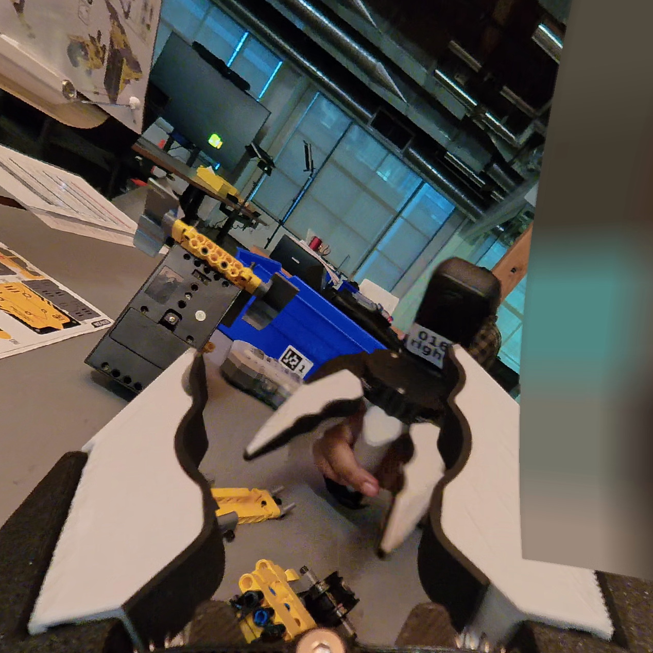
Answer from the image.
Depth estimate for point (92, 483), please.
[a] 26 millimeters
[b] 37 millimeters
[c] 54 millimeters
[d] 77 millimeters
[d]
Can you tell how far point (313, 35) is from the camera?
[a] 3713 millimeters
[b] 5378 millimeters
[b]
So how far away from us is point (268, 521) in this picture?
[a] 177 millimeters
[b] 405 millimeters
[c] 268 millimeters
[c]
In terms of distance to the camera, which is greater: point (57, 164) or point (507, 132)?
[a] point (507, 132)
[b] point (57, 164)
[a]
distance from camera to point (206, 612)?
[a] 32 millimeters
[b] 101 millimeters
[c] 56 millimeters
[c]
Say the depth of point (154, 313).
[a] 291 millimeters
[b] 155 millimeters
[a]
